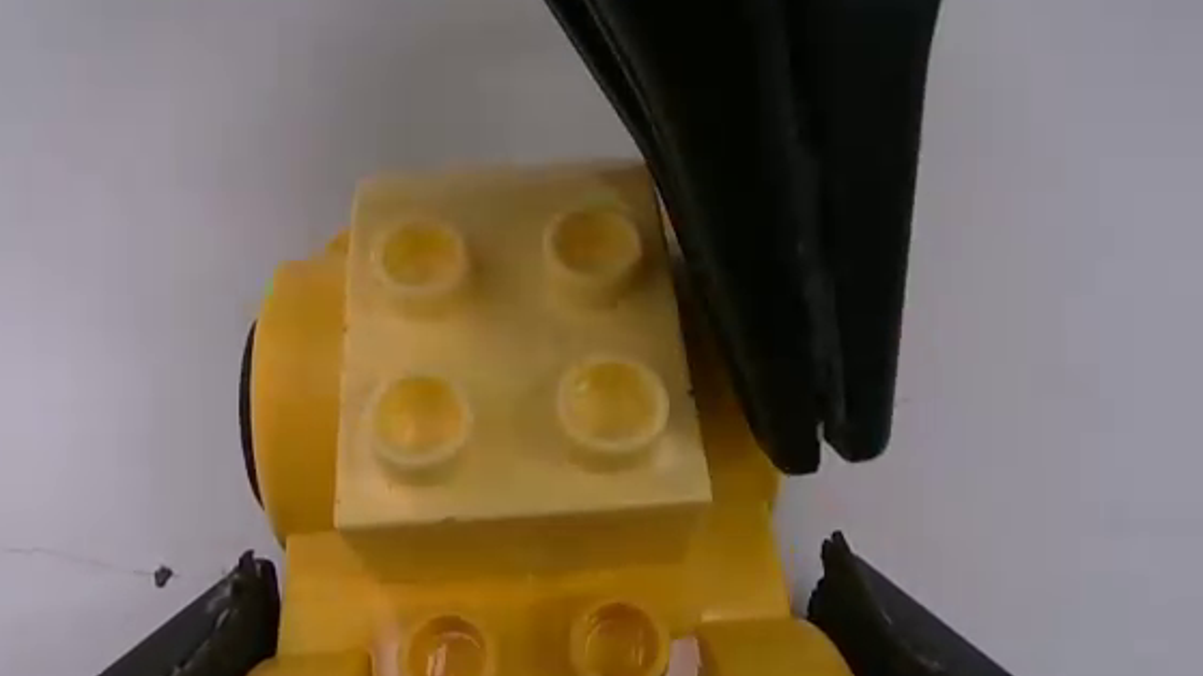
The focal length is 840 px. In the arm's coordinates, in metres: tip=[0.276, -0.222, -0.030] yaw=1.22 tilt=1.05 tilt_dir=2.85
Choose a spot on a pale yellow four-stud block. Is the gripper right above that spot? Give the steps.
Pale yellow four-stud block: pixel (508, 319)
Spot straight below the gripper: (537, 608)
Offset right in the image ≈ 0.000 m
Offset up in the image ≈ 0.020 m
Image right, in the arm's axes = (cos(yaw), sin(yaw)) = (cos(1.22), sin(1.22)) = (0.344, 0.939)
Image up, in the arm's axes = (-sin(yaw), cos(yaw)) = (-0.939, 0.344)
Move = offset right × image right + offset up × image up = 0.000 × (0.344, 0.939) + 0.020 × (-0.939, 0.344) = (-0.019, 0.007) m
New position = tip + move = (0.276, -0.222) + (-0.019, 0.007) = (0.257, -0.215) m
Length of the move = √((-0.019)² + 0.007²) = 0.02025 m
Lined up (within 0.02 m)? 0.02025 ≥ 0.02, so no
